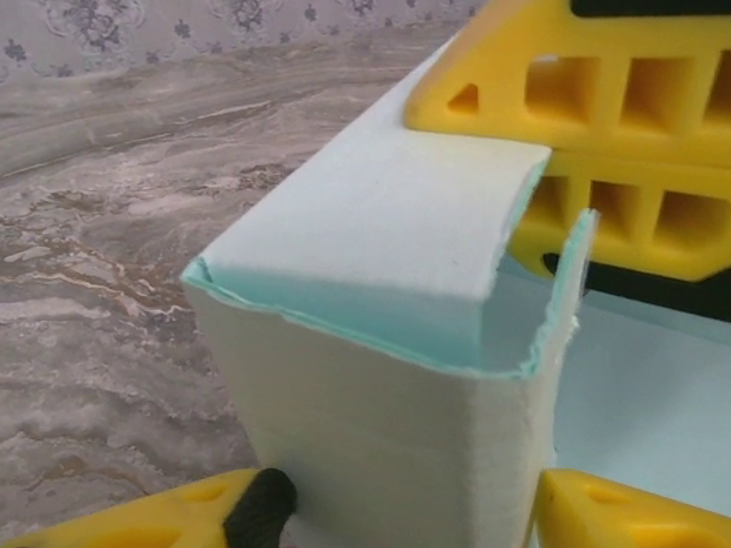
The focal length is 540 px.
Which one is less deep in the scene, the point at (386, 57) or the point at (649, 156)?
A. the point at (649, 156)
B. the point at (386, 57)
A.
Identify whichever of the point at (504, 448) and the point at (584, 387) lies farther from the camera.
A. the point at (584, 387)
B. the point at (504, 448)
A.
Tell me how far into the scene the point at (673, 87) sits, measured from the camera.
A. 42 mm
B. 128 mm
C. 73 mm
C.
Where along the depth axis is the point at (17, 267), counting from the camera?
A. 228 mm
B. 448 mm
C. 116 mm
A.
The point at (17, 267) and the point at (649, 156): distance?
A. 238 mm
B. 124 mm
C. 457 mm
A.
